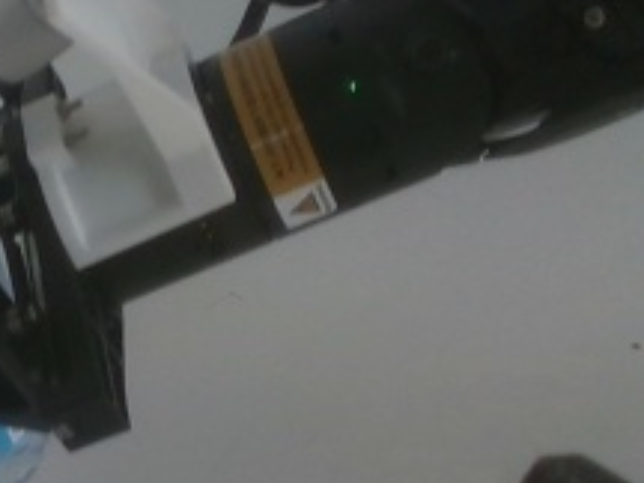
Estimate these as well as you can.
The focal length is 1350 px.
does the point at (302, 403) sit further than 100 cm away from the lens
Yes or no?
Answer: No
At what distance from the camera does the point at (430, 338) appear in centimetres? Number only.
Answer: 55.7
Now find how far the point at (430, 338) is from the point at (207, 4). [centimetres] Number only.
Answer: 26.6
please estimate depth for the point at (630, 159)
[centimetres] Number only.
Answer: 62.4
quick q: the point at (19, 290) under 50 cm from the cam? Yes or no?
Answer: Yes
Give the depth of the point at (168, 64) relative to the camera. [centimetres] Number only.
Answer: 35.0
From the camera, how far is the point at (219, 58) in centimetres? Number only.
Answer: 38.3
